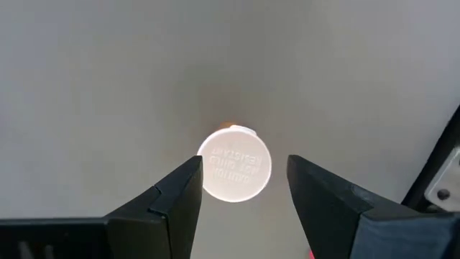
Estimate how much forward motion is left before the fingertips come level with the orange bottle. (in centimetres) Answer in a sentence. I'd say 2.7cm.
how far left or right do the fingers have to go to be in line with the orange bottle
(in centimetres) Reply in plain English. 0.7cm to the left to line up with the orange bottle.
